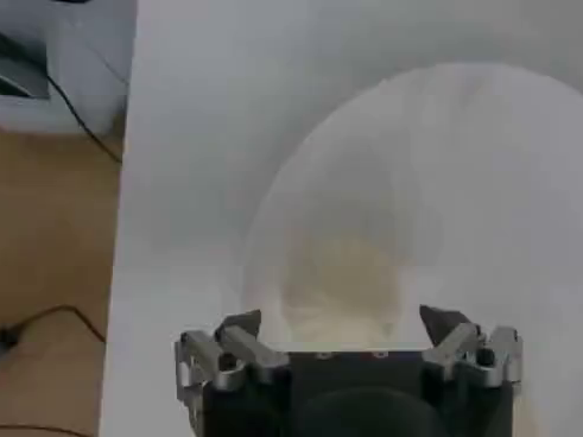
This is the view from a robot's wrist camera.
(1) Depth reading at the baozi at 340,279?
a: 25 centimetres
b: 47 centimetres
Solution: a: 25 centimetres
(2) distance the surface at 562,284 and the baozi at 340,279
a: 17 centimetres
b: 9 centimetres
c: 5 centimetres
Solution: a: 17 centimetres
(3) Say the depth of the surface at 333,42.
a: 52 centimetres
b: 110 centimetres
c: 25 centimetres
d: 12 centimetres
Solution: c: 25 centimetres
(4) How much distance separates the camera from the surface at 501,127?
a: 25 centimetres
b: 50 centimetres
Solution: a: 25 centimetres
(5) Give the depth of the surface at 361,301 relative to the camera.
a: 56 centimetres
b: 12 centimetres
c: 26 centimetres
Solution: c: 26 centimetres
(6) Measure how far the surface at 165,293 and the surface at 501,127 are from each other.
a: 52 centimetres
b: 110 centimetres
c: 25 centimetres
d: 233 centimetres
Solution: c: 25 centimetres
